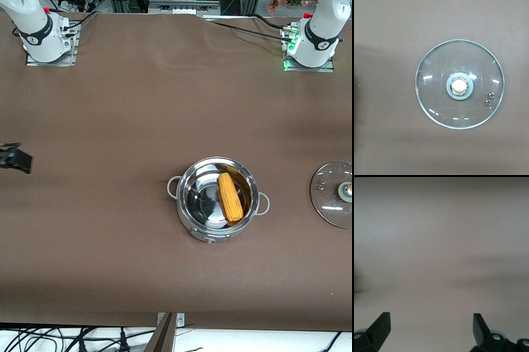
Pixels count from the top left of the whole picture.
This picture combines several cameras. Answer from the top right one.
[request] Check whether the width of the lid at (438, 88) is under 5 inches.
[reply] nope
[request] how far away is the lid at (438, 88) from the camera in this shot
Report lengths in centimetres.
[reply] 60.5 centimetres
